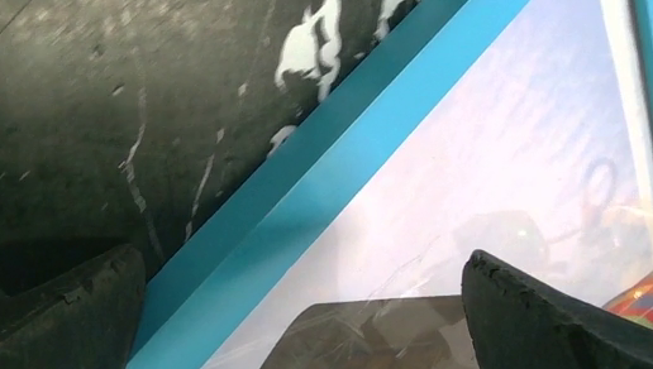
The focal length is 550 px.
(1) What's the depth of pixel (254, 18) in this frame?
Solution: approximately 15cm
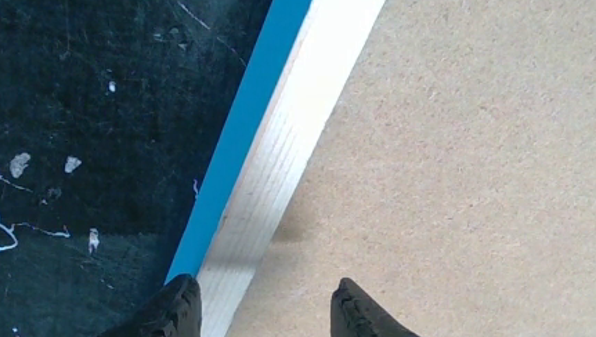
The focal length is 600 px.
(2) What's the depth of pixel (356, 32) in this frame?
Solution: approximately 13cm
